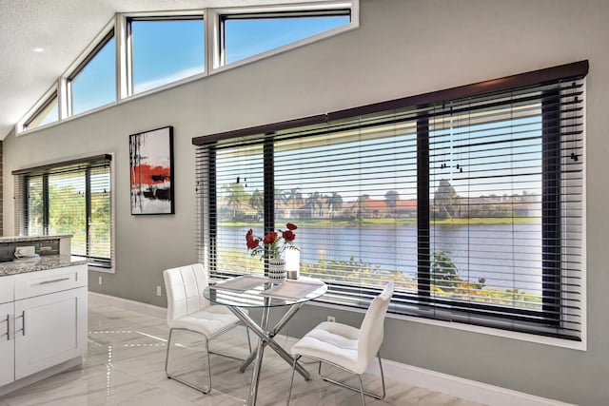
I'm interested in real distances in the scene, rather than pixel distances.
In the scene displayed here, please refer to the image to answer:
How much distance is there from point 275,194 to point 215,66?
1541 millimetres

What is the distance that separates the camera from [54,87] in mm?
5629

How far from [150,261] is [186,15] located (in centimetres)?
292

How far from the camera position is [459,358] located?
231 centimetres

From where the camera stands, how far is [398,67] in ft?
8.43

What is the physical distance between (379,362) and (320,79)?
7.47 ft

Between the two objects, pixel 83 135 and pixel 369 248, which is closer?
pixel 369 248

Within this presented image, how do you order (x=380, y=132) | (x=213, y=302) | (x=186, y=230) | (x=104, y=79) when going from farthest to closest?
(x=104, y=79)
(x=186, y=230)
(x=380, y=132)
(x=213, y=302)

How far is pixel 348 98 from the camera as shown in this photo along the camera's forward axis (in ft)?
9.12

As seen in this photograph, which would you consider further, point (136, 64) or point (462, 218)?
point (136, 64)

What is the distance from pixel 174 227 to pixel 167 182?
528 mm

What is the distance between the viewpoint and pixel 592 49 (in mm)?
1960

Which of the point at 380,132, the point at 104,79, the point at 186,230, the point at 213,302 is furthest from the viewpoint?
the point at 104,79

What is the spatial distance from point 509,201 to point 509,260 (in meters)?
0.38

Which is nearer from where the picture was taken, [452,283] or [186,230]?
[452,283]

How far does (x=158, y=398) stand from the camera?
229 cm

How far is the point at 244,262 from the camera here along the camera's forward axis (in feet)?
11.2

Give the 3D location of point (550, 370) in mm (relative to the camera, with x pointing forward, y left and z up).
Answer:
(2047, -1471, -1002)

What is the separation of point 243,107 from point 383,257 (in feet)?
6.42

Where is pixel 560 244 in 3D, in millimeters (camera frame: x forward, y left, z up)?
(2043, -1531, -250)

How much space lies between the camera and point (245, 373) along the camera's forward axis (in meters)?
2.65

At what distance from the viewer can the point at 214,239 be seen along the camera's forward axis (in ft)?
12.0

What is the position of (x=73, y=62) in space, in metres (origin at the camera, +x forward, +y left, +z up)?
(5.21, 3.51, 2.14)
